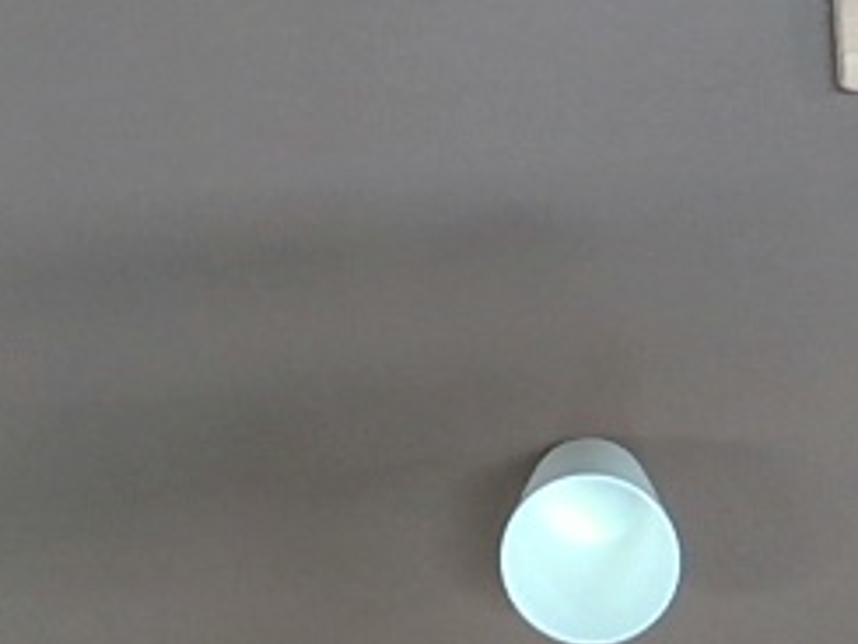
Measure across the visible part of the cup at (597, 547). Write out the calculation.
Actual size ≈ 7.6 cm
Edge pixels: (515, 507), (675, 586)
Apparent size = √((675 - 515)² + (586 - 507)²) = 178 px
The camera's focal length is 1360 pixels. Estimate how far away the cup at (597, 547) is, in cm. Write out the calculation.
Distance from the camera = focal length × actual size / apparent size = 1360 × 7.6 / 178 = 58.1 cm
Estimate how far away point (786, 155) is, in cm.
63.1
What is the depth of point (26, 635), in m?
0.680
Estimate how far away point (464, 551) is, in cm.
66.6
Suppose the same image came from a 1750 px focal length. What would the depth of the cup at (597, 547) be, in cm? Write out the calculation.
Distance from the camera = focal length × actual size / apparent size = 1750 × 7.6 / 178 = 74.7 cm
